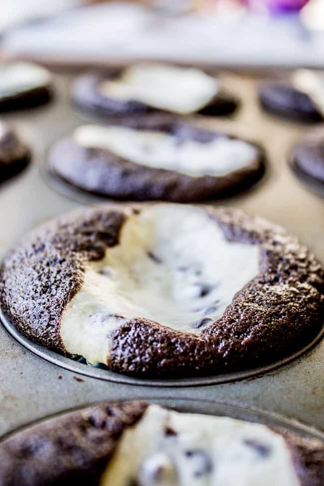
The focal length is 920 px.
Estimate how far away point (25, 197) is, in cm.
27.6
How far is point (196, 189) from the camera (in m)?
0.28
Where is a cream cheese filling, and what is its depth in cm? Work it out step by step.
Location: (157, 278)
Opposite edges: (60, 329), (256, 245)
Apparent span = √((256 − 60)² + (329 − 245)²) = 213 px
True span ≈ 5.5 cm
Depth = focal length × true span ÷ apparent span = 920 × 5.5 ÷ 213 = 23.8 cm
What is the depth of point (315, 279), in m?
0.24
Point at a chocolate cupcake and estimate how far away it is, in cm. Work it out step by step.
Location: (156, 162)
Opposite edges: (50, 157), (263, 165)
Apparent span = √((263 − 50)² + (165 − 157)²) = 213 px
True span ≈ 6.7 cm
Depth = focal length × true span ÷ apparent span = 920 × 6.7 ÷ 213 = 28.9 cm
